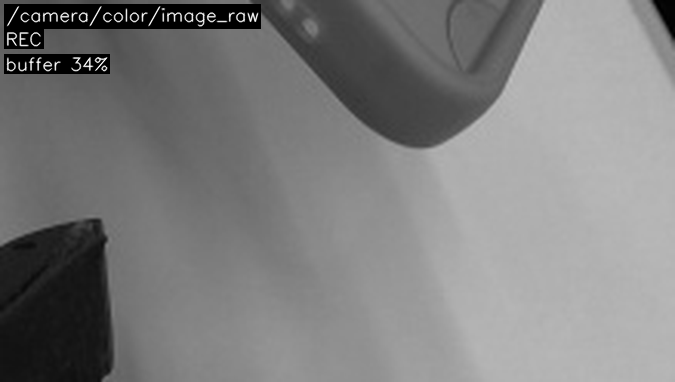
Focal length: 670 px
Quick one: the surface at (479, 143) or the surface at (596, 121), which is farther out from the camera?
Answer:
the surface at (596, 121)
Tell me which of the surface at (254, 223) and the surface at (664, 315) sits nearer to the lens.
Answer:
the surface at (254, 223)
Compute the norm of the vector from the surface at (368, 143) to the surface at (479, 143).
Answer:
53 millimeters
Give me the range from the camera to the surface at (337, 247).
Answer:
178 millimeters
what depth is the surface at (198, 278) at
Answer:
151 millimeters
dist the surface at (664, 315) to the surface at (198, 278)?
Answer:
200 millimeters
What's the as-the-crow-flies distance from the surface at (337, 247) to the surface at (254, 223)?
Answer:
25 millimeters
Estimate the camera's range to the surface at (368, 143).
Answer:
200 millimeters
